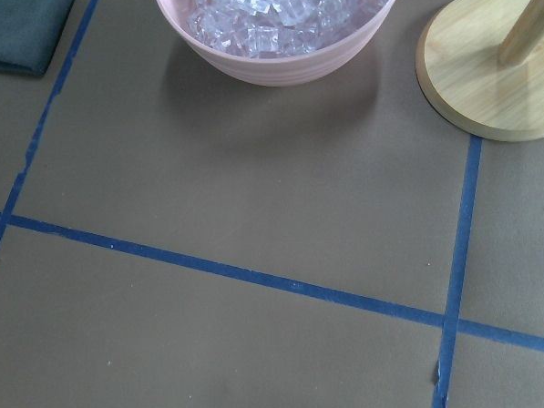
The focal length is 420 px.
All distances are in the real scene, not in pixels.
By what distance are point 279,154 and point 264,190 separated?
0.118 feet

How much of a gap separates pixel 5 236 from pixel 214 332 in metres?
0.218

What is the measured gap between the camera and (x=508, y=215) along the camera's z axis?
34.1 centimetres

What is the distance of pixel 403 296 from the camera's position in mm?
333

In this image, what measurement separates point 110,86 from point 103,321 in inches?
8.87

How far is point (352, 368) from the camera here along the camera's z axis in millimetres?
324

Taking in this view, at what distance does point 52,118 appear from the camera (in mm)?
413

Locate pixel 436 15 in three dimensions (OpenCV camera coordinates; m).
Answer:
(0.149, -0.171, 0.383)

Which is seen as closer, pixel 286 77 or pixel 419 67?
pixel 286 77

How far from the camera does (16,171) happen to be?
1.320ft

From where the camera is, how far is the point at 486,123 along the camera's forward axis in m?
0.350

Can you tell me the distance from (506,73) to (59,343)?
0.442m

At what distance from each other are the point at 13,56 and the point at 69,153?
12.3 cm

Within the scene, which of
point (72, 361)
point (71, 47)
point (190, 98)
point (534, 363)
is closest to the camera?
point (534, 363)

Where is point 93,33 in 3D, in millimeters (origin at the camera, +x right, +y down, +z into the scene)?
(-186, -178, 436)

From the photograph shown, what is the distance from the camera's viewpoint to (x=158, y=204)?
0.377 meters

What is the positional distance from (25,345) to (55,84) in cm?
25.2

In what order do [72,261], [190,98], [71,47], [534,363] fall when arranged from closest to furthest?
[534,363] < [72,261] < [190,98] < [71,47]

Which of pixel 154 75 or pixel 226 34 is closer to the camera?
pixel 226 34

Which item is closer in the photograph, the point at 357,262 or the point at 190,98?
the point at 357,262

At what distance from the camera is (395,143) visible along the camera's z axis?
36.7cm

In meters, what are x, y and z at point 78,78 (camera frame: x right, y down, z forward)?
(-0.195, -0.126, 0.423)

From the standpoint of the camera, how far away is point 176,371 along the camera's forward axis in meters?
0.337
